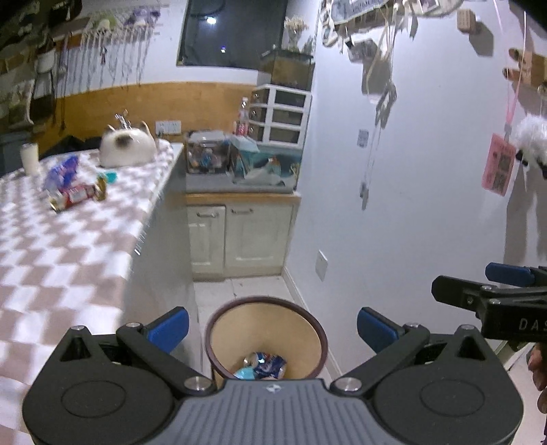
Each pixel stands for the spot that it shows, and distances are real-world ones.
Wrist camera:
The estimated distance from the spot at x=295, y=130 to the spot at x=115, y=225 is 104.8 cm.
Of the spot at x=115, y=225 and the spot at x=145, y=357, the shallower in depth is the spot at x=145, y=357.
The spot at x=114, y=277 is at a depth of 20.8 cm.
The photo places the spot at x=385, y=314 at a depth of 69.9 cm.
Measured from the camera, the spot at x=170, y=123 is 142.0 cm away.
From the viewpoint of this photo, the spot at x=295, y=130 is 114.4 cm away.
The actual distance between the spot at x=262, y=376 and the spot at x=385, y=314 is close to 40.0 cm.
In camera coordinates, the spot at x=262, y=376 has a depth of 60.5 cm.
